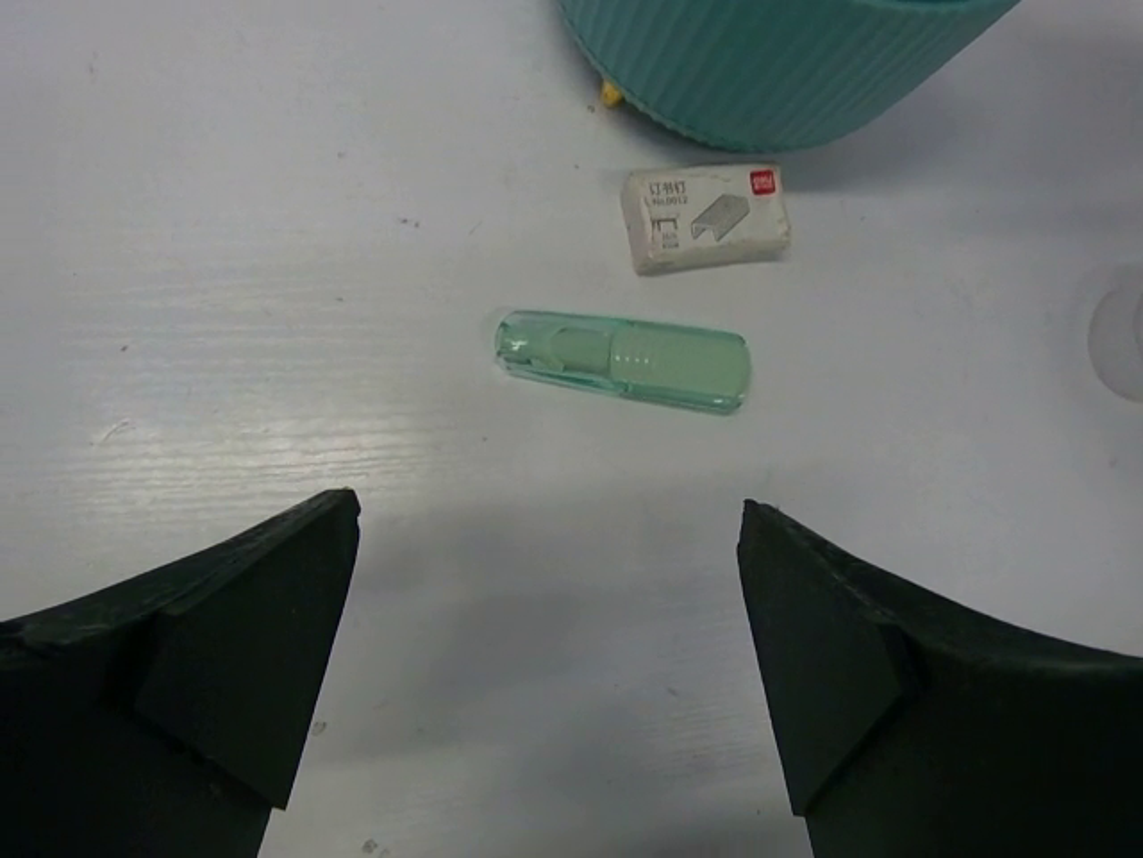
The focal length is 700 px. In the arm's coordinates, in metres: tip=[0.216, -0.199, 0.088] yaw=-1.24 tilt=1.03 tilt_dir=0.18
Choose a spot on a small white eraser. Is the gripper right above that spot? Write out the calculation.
Small white eraser: pixel (708, 217)
Where the gripper would land: (496, 519)
Offset right in the image ~ 0.067 m
Offset up in the image ~ 0.100 m
Image right, in the arm's axes = (cos(yaw), sin(yaw)) = (cos(-1.24), sin(-1.24)) = (0.325, -0.946)
Image up, in the arm's axes = (-sin(yaw), cos(yaw)) = (0.946, 0.325)
Move = offset right * image right + offset up * image up = 0.067 * (0.325, -0.946) + 0.100 * (0.946, 0.325) = (0.116, -0.031) m
Goal = tip + move = (0.216, -0.199) + (0.116, -0.031) = (0.332, -0.230) m
Distance to move = sqrt(0.116**2 + (-0.031)**2) = 0.120 m
Lined up (within 0.02 m)? 0.120 >= 0.02, so no
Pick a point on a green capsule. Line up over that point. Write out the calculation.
Green capsule: pixel (620, 360)
Where the gripper would land: (496, 519)
Offset right in the image ~ 0.037 m
Offset up in the image ~ 0.051 m
Image right, in the arm's axes = (cos(yaw), sin(yaw)) = (cos(-1.24), sin(-1.24)) = (0.325, -0.946)
Image up, in the arm's axes = (-sin(yaw), cos(yaw)) = (0.946, 0.325)
Move = offset right * image right + offset up * image up = 0.037 * (0.325, -0.946) + 0.051 * (0.946, 0.325) = (0.060, -0.018) m
Goal = tip + move = (0.216, -0.199) + (0.060, -0.018) = (0.276, -0.217) m
Distance to move = sqrt(0.060**2 + (-0.018)**2) = 0.063 m
Lined up before the move (within 0.02 m)? 0.063 >= 0.02, so no
